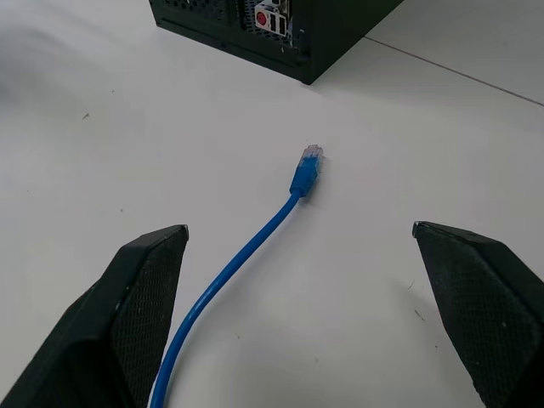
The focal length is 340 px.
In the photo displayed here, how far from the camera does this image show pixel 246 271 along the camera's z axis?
15.9 cm

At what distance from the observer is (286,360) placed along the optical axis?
0.423 feet

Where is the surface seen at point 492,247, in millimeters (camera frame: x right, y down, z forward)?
(50, 10, 74)

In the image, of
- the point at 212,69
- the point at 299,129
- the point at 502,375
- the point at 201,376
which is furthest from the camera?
the point at 212,69

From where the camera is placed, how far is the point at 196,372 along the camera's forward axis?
13.0 cm

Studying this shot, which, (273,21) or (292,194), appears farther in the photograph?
(273,21)

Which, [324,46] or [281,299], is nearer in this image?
[281,299]

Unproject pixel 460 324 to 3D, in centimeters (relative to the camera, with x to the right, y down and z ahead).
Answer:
(4.6, 2.8, 7.9)

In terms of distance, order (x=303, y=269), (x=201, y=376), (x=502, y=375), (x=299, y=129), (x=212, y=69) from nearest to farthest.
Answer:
(x=502, y=375), (x=201, y=376), (x=303, y=269), (x=299, y=129), (x=212, y=69)

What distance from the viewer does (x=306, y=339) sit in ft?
0.441

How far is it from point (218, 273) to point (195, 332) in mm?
29

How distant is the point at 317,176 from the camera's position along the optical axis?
0.635 ft

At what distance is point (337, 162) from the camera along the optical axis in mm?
200

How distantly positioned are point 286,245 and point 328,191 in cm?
4.2

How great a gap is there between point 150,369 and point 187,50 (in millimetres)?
285

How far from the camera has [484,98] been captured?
0.230 metres

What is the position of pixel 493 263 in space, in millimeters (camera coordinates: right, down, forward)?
(47, 12, 69)

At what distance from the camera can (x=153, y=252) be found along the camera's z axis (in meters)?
0.076

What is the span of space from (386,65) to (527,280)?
23.1 centimetres

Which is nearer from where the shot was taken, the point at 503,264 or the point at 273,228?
the point at 503,264

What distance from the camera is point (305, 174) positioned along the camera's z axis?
0.179m

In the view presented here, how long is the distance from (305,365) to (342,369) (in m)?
0.014

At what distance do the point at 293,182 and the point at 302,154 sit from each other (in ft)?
0.119
